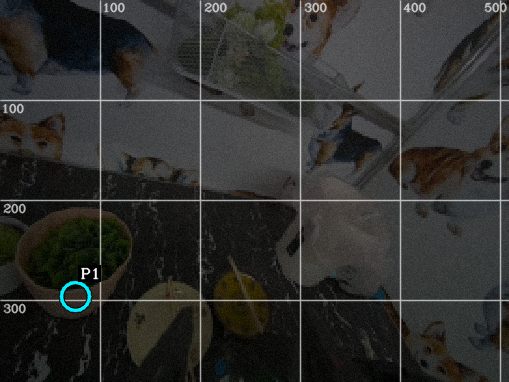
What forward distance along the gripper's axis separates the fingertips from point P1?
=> 141mm
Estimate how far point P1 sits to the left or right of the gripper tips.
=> 227mm left
